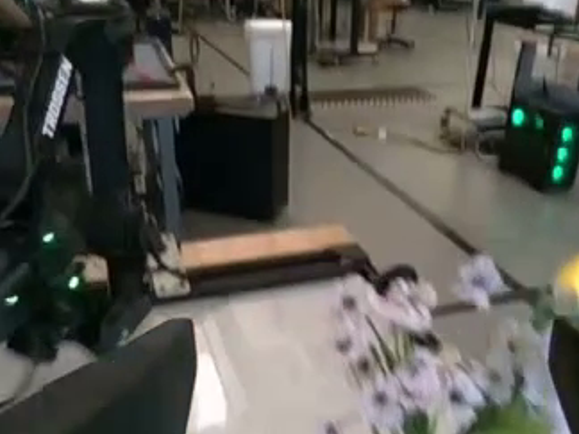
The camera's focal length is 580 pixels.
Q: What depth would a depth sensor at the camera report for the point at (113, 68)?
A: 70.5 centimeters.
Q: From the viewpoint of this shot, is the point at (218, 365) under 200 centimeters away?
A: Yes.
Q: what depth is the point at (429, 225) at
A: 286.5 centimeters.
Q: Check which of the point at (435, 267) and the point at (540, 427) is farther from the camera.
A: The point at (435, 267).
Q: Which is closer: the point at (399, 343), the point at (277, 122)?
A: The point at (399, 343).
